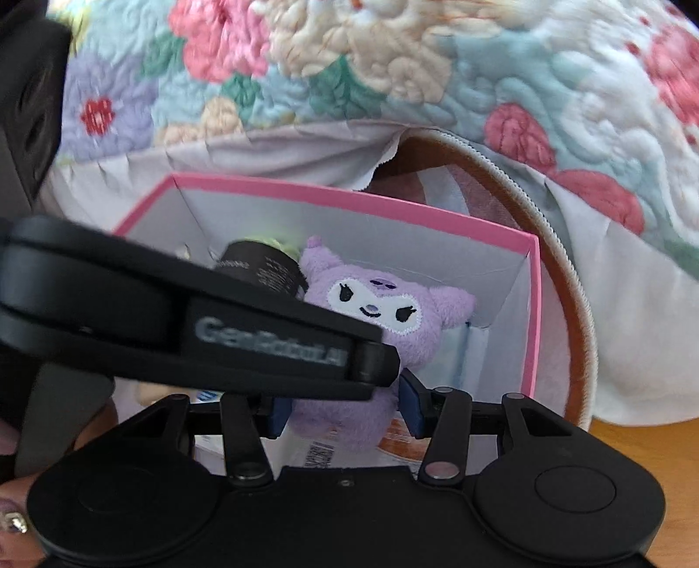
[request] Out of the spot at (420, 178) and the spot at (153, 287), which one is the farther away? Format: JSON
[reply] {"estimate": "spot at (420, 178)"}
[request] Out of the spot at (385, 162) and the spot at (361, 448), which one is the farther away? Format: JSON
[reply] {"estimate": "spot at (385, 162)"}
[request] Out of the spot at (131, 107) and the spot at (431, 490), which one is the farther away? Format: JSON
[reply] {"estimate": "spot at (131, 107)"}
